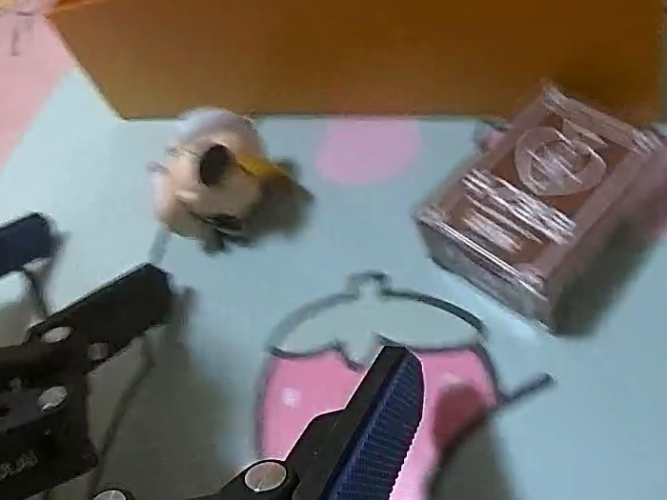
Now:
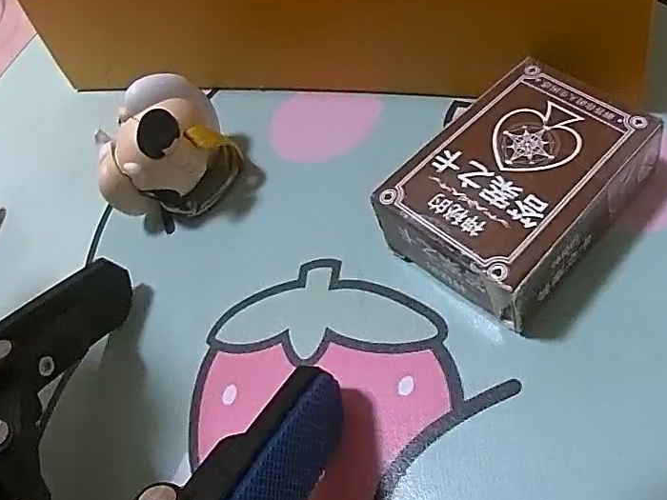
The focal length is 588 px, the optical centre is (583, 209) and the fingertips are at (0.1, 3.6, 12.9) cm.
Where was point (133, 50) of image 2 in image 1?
[176, 82]
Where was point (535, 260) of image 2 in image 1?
[563, 268]
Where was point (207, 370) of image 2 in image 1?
[268, 376]
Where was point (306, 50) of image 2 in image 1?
[344, 81]
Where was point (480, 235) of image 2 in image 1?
[512, 248]
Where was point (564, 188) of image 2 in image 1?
[585, 203]
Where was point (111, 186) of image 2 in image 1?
[169, 212]
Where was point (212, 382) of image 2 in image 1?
[273, 386]
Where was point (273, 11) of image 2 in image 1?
[312, 50]
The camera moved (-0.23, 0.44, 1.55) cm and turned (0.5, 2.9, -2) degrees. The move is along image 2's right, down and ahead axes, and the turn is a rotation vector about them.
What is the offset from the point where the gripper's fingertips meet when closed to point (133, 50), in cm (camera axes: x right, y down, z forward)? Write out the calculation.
Same point in image 1: (176, 82)
Lens distortion: too large to triangulate
Depth ~ 15.7 cm
Right of the camera ~ -15.9 cm
Down from the camera ~ -5.6 cm
From the fingertips = (right, down, depth) - fingertips = (-15.9, -5.6, 15.7) - (0.1, 3.6, 12.9) = (-16.0, -9.2, 2.8) cm
If I closed now, would that point be between the fingertips? no
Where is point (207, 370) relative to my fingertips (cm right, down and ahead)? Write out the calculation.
Same point in image 1: (268, 376)
Lens distortion: too large to triangulate
Depth ~ 11.4 cm
Right of the camera ~ -8.9 cm
Down from the camera ~ 3.8 cm
From the fingertips = (right, down, depth) - fingertips = (-8.9, 3.8, 11.4) - (0.1, 3.6, 12.9) = (-9.0, 0.2, -1.5) cm
If I closed now, would that point be between the fingertips? no
